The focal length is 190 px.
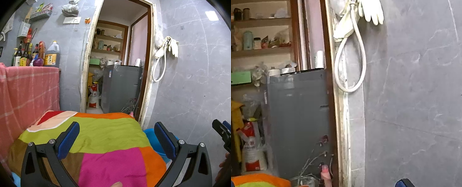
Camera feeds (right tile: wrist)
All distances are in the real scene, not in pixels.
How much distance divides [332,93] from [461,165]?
752 mm

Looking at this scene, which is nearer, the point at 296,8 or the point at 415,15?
the point at 415,15

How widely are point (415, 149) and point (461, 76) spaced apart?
13.39 inches

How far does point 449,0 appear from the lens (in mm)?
497

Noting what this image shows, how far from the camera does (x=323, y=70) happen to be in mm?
1363

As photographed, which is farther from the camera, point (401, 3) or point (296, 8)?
point (296, 8)

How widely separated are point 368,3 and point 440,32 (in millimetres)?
353

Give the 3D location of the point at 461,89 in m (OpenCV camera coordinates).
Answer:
(0.356, -0.027, 0.509)

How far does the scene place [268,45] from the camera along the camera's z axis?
202.9cm

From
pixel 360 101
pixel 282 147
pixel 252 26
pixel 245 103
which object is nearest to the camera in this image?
pixel 360 101

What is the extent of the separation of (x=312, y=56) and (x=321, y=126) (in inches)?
34.01

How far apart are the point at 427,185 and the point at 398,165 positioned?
0.621ft

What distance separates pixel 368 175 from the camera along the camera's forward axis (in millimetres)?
1019

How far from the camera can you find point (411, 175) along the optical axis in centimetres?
71.1

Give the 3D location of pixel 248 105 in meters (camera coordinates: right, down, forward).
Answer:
(-0.945, 0.094, 1.678)

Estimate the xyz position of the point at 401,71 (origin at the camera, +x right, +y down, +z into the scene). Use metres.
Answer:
(0.225, -0.093, 0.762)

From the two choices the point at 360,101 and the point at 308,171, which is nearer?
the point at 360,101

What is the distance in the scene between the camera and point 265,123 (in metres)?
1.419

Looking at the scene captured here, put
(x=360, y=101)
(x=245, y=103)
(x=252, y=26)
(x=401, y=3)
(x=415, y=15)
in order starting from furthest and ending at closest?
(x=252, y=26)
(x=245, y=103)
(x=360, y=101)
(x=401, y=3)
(x=415, y=15)

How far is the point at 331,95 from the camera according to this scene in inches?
42.20

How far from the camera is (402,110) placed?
30.37 inches

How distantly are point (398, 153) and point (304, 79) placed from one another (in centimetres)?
80.9

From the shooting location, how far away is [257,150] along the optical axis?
5.214 ft
